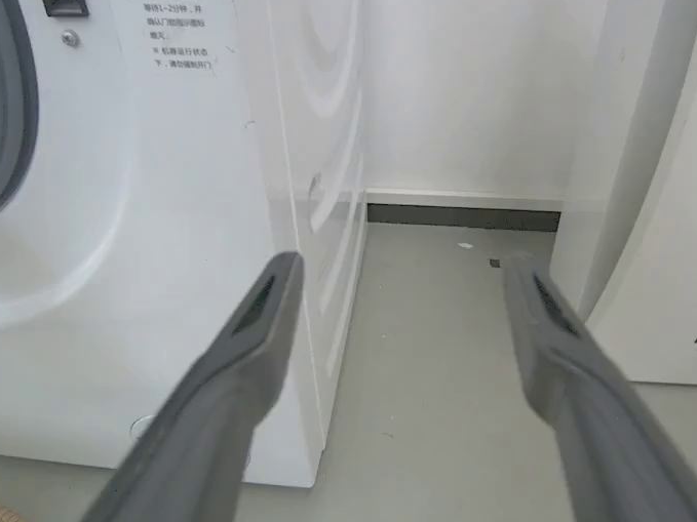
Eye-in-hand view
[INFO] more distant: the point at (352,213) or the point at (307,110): The point at (352,213).
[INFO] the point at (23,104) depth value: 31.5 cm.
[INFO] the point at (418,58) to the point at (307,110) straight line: 41.0 cm.
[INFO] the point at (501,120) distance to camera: 77.5 cm.
